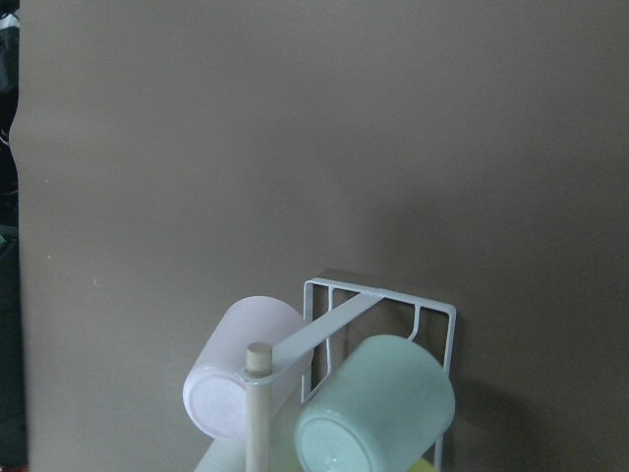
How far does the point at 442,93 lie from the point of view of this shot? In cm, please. 31.8 cm
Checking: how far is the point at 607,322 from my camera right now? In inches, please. 11.5 in
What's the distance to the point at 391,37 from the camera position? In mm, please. 329 mm
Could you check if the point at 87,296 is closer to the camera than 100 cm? yes
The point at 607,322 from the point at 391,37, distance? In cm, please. 24.1 cm
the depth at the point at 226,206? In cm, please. 45.6 cm
